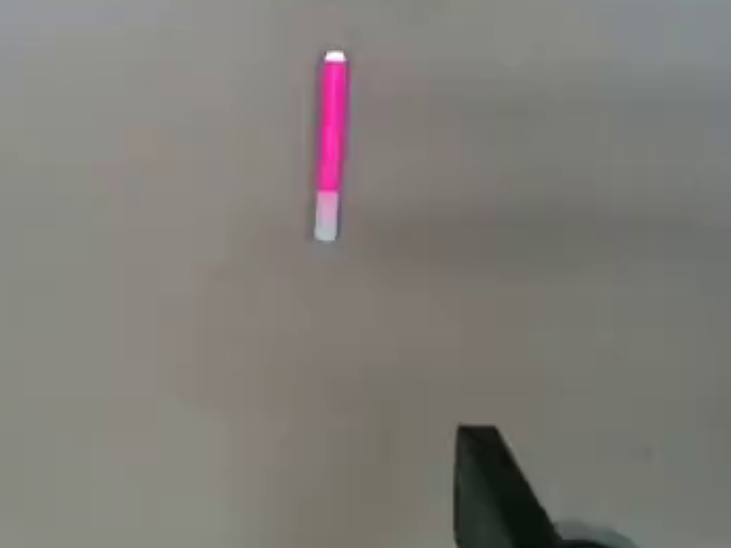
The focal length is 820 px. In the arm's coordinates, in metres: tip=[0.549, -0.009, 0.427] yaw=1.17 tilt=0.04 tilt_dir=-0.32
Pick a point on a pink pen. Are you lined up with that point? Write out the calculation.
Pink pen: pixel (336, 64)
Where the gripper would land: (259, 140)
Error right in the picture ~ 0.053 m
Error up in the picture ~ 0.054 m
Picture right, in the arm's axes = (cos(yaw), sin(yaw)) = (cos(1.17), sin(1.17)) = (0.390, 0.921)
Picture up, in the arm's axes = (-sin(yaw), cos(yaw)) = (-0.921, 0.390)
Move = error right * picture right + error up * picture up = 0.053 * (0.390, 0.921) + 0.054 * (-0.921, 0.390) = (-0.029, 0.070) m
Target = tip + move = (0.549, -0.009) + (-0.029, 0.070) = (0.520, 0.061) m
Length of the move = sqrt((-0.029)**2 + 0.070**2) = 0.076 m
Lined up (within 0.02 m)? 0.076 >= 0.02, so no
